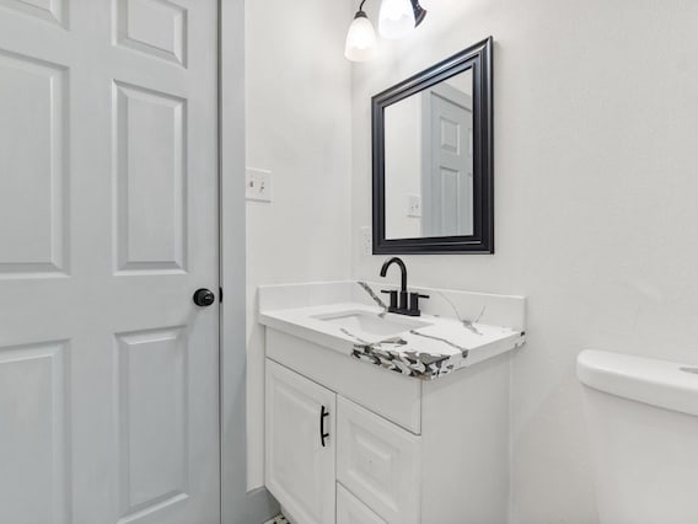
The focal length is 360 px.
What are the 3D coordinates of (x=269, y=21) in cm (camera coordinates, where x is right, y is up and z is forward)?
(-30, 91, 136)

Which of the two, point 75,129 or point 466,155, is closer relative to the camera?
point 75,129

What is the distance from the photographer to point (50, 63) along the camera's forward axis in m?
0.94

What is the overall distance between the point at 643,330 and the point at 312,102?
4.38ft

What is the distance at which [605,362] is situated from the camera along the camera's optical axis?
82cm

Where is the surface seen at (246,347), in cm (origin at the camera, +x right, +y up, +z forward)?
(-37, -31, 131)

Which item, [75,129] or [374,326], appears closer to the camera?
[75,129]

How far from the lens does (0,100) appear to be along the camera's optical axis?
0.88 metres

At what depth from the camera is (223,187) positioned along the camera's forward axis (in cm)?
122

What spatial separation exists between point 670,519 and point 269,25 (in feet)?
5.83

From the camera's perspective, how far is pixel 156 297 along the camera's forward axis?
110 cm

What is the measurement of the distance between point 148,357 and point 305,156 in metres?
0.92

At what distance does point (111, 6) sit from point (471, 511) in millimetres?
1700

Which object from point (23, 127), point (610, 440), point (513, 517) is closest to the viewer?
point (610, 440)

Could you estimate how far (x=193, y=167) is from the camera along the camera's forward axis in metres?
1.17

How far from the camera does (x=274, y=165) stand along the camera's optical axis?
1377mm

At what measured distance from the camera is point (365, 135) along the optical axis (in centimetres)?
157

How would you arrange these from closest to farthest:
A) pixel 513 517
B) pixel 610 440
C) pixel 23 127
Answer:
1. pixel 610 440
2. pixel 23 127
3. pixel 513 517

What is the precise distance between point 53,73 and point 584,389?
5.06 ft

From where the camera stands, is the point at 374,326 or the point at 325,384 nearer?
the point at 325,384

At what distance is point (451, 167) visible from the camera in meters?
1.26

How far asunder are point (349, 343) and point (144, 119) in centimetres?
90

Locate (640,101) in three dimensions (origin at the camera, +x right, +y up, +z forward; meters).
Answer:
(0.68, 0.38, 0.86)
